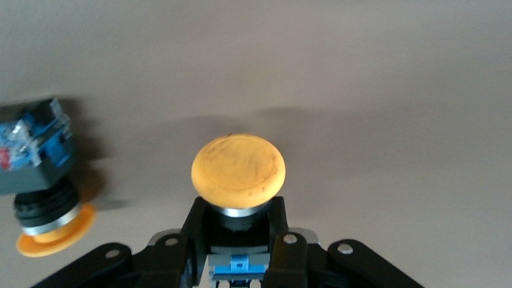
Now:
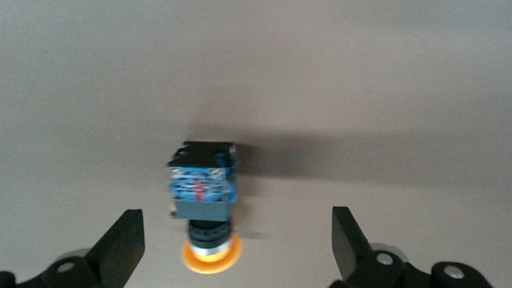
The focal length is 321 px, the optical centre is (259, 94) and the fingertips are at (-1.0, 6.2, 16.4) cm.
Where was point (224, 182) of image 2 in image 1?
[29, 140]
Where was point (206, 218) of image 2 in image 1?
[24, 189]
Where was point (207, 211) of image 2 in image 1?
[21, 180]
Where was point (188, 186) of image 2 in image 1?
out of view
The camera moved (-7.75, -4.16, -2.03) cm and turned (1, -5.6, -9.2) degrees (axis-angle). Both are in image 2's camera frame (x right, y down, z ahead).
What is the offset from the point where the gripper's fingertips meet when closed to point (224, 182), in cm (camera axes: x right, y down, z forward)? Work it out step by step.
Same point in image 1: (29, 140)
Lens distortion: small
Corrected for the turn = (29, 140) rotated by (-1, 5.6, 9.2) degrees = (69, 110)
Parallax in x = 69 - 224 = -155 px
Pixels from centre = 69 - 259 = -190 px
Depth = (focal length × move right - pixels from centre × move ahead) / parallax = (321 × (-7.75) - (-190) × (-2.03)) / (-155) = (-2487.75 - 385.7) / (-155) = -2873.45 / (-155) = 18.5 cm
Right of the camera = (x - centre x) × depth / focal length = (224 - 259) × 18.5 / 321 = -2.0 cm
Down from the camera = (y - centre y) × depth / focal length = (182 - 94) × 18.5 / 321 = 5.1 cm
From the fingertips = (right, down, depth) - fingertips = (-2.0, 5.1, 18.5) - (-1.0, 6.2, 16.4) = (-1.0, -1.1, 2.1) cm
If I closed now, would that point be between the fingertips? no
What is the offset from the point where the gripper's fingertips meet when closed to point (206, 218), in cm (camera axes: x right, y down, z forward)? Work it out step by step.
Same point in image 1: (24, 189)
Lens distortion: small
Corrected for the turn = (24, 189) rotated by (-1, 5.6, 9.2) degrees = (57, 155)
Parallax in x = 57 - 206 = -149 px
Pixels from centre = 57 - 259 = -202 px
Depth = (focal length × move right - pixels from centre × move ahead) / parallax = (321 × (-7.75) - (-202) × (-2.03)) / (-149) = (-2487.75 - 410.06) / (-149) = -2897.81 / (-149) = 19.4 cm
Right of the camera = (x - centre x) × depth / focal length = (206 - 259) × 19.4 / 321 = -3.2 cm
Down from the camera = (y - centre y) × depth / focal length = (218 - 94) × 19.4 / 321 = 7.5 cm
From the fingertips = (right, down, depth) - fingertips = (-3.2, 7.5, 19.4) - (-1.0, 6.2, 16.4) = (-2.2, 1.3, 3.0) cm
If I closed now, would that point be between the fingertips? no
